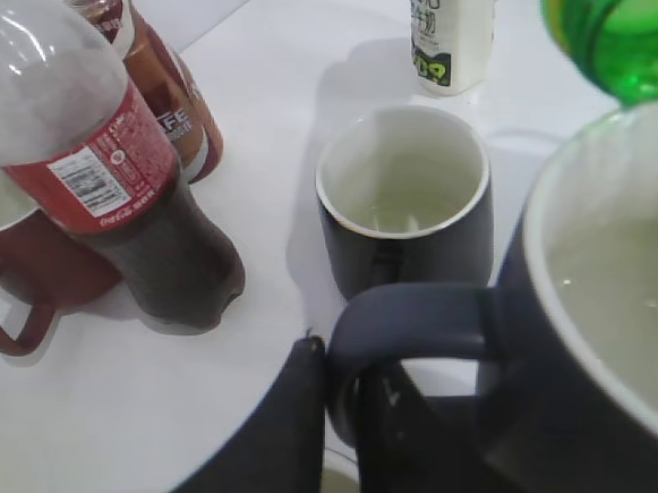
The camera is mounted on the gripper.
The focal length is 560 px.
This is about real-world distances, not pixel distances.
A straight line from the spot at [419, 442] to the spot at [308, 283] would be 9.9 inches long.
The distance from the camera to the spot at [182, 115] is 13.6 inches.
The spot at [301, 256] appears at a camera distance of 13.5 inches.
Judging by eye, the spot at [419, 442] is 3.1 inches from the camera.
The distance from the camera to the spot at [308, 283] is 13.0 inches.
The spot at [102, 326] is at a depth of 13.4 inches.
